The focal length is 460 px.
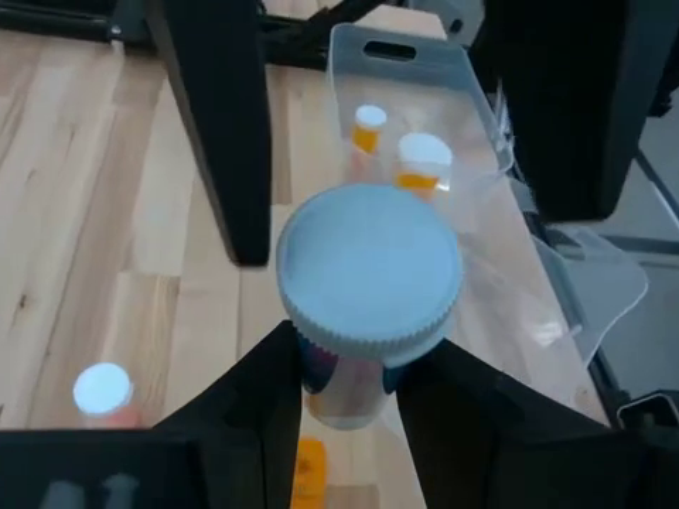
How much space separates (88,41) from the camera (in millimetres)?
477

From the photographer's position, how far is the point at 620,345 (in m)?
1.501

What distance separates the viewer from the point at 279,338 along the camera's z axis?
92 millimetres

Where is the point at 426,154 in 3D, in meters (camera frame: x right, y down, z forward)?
(0.069, -0.080, 0.375)

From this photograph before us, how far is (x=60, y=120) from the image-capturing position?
0.400 meters

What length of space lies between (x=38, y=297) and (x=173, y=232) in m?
0.106

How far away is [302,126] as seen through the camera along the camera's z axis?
0.473 m

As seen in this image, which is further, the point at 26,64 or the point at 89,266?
the point at 26,64

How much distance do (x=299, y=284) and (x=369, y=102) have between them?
49.8 centimetres

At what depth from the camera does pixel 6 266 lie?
12.09 inches

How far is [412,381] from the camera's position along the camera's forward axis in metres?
0.089

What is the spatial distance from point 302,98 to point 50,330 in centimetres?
34.3

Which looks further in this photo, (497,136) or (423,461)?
(497,136)

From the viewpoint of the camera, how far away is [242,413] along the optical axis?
62mm

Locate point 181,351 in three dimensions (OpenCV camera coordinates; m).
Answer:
(-0.108, 0.066, 0.305)

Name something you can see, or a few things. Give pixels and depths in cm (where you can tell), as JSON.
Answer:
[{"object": "white-capped bottle", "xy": [368, 306], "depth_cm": 6.0}, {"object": "clear bin", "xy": [440, 64]}]

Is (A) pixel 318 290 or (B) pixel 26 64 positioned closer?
(A) pixel 318 290

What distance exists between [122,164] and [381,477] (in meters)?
0.323
